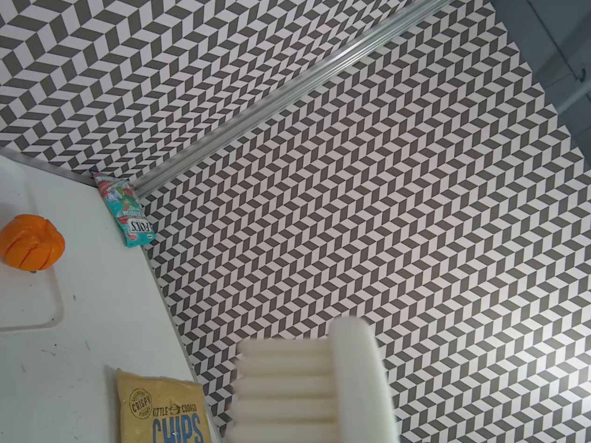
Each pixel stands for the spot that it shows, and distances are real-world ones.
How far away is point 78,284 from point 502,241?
0.84 metres

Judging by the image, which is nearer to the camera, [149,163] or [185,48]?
[185,48]

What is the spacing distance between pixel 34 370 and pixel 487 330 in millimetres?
800

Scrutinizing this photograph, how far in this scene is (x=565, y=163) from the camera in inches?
27.34

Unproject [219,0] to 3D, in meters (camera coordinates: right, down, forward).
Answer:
(-0.115, -0.312, 0.496)

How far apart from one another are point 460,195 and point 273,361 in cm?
73.6

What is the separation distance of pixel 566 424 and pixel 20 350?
0.96 m

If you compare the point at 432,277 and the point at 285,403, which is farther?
the point at 432,277

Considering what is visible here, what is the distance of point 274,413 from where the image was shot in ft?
0.23

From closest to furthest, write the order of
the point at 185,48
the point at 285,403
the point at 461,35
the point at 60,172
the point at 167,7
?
the point at 285,403
the point at 167,7
the point at 185,48
the point at 60,172
the point at 461,35

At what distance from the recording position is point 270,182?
777 millimetres

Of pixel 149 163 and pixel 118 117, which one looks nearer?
pixel 118 117

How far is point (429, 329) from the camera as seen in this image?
684 millimetres

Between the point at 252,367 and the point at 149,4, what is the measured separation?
52.2 centimetres

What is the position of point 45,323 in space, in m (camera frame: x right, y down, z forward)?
(-0.363, 0.140, 0.435)

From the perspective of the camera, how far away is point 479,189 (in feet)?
2.32

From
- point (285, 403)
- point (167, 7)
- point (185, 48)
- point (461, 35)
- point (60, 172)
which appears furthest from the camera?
point (461, 35)

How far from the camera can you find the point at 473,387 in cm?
65.9

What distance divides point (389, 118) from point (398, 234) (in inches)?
10.02

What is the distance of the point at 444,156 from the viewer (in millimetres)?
726

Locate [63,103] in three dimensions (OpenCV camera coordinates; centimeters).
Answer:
(-37.6, -17.7, 50.9)

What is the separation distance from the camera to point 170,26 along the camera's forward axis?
49.0cm

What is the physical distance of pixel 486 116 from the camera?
726mm
